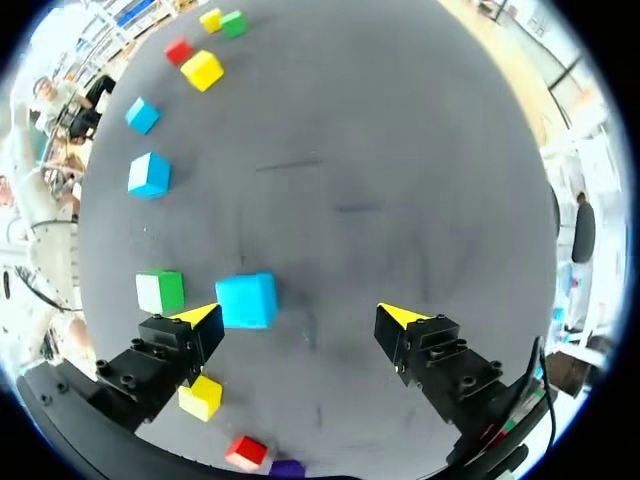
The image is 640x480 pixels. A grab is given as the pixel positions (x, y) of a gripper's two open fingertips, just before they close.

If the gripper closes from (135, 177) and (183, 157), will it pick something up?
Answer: Yes

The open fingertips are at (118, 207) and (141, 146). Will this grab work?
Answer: No

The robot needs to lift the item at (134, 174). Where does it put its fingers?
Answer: [[133, 213], [183, 141]]

